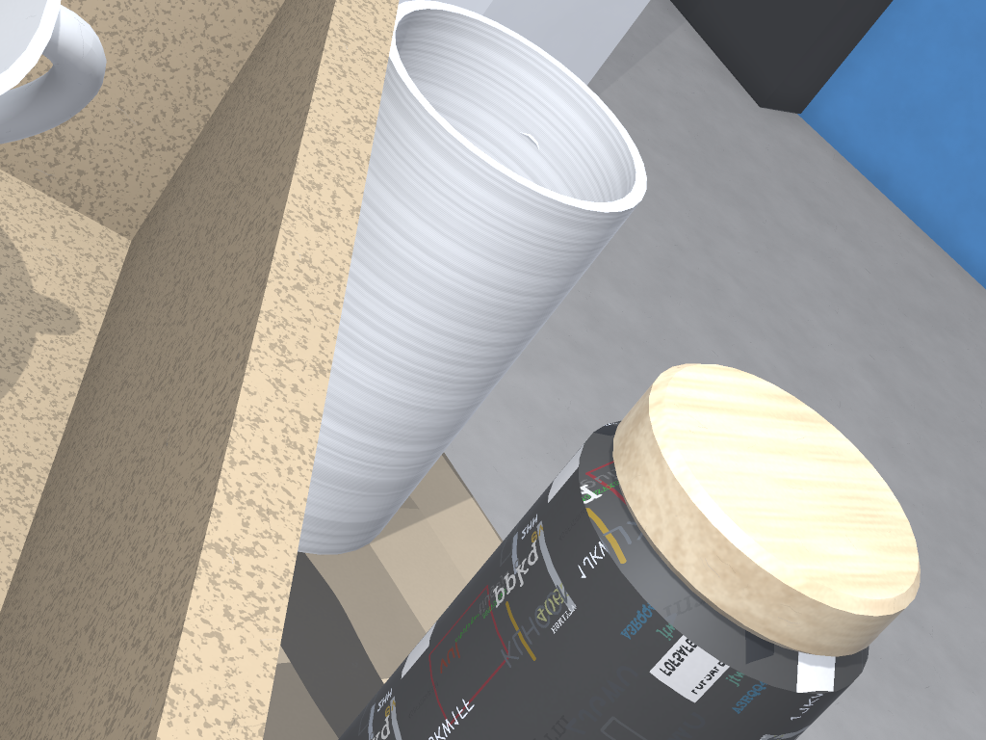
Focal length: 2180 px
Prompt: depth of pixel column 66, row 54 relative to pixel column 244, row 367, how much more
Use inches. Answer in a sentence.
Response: The offset in depth of pixel column 66, row 54 relative to pixel column 244, row 367 is 3.0 in.

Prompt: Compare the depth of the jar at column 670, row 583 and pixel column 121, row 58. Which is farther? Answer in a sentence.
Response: Measured from the camera, the farther of the jar at column 670, row 583 and pixel column 121, row 58 is pixel column 121, row 58.

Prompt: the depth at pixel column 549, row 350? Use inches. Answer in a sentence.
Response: Pixel column 549, row 350 lies at roughly 82.4 in from the camera.

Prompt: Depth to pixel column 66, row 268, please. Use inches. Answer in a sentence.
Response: From the lens, pixel column 66, row 268 is about 20.9 in away.

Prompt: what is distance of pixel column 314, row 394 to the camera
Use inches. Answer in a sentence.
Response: Judging by eye, pixel column 314, row 394 is 13.1 in from the camera.

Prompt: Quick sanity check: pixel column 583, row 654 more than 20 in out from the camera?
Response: nope

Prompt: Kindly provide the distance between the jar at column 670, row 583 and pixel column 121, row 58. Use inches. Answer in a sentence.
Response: The estimated distance from pixel column 121, row 58 to the jar at column 670, row 583 is 8.9 in.

